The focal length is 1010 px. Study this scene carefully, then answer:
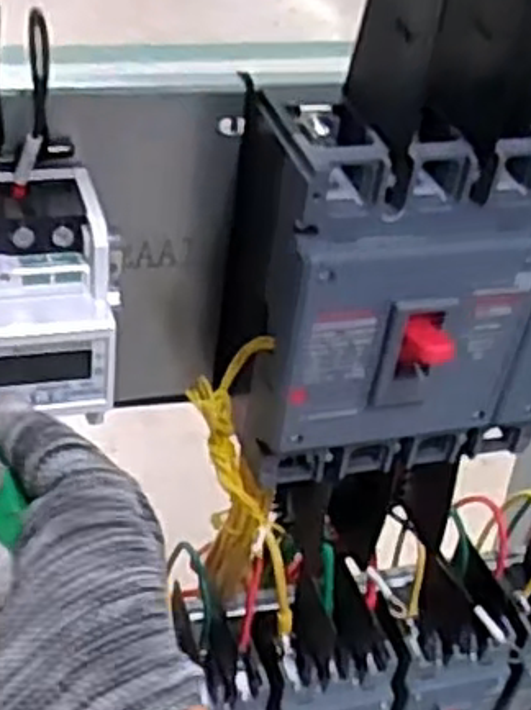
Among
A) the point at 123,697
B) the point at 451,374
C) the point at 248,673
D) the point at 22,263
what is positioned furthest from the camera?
the point at 248,673

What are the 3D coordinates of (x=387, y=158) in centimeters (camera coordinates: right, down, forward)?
(4.4, -7.0, 37.1)

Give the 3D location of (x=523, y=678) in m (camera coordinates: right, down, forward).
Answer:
(0.171, 0.214, 0.658)

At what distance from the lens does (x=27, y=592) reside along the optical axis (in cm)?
26.5

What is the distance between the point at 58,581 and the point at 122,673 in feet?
0.097

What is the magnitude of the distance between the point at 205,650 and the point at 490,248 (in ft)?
1.016

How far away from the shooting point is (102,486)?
11.18 inches

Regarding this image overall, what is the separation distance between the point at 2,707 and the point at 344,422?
21.5 centimetres

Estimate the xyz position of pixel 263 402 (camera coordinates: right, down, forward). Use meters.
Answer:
(-0.001, 0.021, 0.440)

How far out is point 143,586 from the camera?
26.8 cm

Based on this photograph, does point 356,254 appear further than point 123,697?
Yes

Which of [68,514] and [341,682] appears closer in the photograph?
[68,514]

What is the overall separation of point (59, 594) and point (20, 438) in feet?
0.203

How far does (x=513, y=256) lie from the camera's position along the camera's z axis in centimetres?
40.6

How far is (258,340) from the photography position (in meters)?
0.428

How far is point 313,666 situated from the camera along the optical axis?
0.604m

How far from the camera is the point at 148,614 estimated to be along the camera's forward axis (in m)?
0.266

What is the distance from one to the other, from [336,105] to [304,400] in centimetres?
11.7

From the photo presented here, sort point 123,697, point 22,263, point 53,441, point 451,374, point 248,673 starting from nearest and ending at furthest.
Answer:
point 123,697, point 53,441, point 22,263, point 451,374, point 248,673

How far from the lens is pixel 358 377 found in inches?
16.37

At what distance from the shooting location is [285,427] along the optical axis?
0.424 meters

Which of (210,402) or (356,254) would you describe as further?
(210,402)

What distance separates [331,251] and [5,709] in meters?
0.204
